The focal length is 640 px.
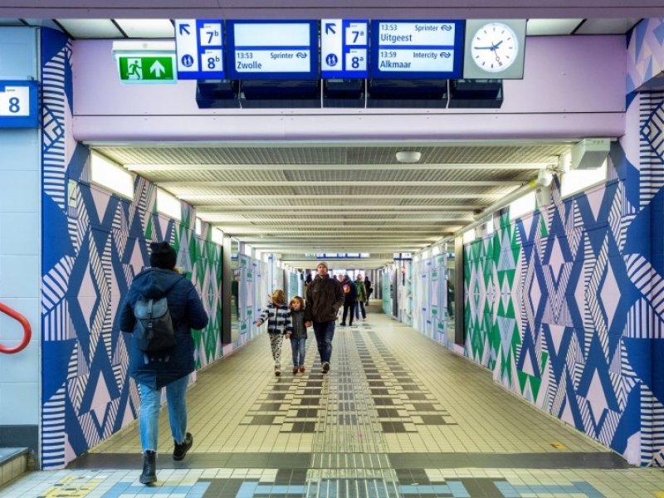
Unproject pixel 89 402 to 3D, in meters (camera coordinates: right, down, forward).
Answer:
(-1.99, 1.26, 5.25)

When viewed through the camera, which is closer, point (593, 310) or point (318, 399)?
point (593, 310)

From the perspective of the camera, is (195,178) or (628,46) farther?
(195,178)

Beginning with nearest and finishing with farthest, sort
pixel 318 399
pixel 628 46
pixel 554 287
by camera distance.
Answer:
pixel 628 46, pixel 554 287, pixel 318 399

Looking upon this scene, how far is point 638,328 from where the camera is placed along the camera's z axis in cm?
480

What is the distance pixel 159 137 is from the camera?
5137 mm

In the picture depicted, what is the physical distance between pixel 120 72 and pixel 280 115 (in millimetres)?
1235

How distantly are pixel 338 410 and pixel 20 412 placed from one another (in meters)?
3.29

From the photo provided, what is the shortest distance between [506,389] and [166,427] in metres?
4.56

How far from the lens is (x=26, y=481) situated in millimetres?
4426

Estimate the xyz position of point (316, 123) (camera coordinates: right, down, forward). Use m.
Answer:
(-0.12, -1.00, 5.08)

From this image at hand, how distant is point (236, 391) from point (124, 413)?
2.35m

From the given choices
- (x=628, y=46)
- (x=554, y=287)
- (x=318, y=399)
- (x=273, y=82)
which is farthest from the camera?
(x=318, y=399)

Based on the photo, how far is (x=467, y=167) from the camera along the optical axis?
6.71 meters

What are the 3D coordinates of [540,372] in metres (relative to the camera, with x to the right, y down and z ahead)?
(2.26, 1.34, 6.93)

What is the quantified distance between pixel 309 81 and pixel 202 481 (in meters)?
2.81

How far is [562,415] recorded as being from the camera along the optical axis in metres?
6.30

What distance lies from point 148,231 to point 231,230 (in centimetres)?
614

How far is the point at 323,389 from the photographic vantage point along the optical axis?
27.4ft

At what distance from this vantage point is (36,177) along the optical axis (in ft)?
15.8

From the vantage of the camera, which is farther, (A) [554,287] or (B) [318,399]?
(B) [318,399]

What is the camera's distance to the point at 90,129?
5.05m

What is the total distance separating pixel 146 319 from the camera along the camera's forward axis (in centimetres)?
428
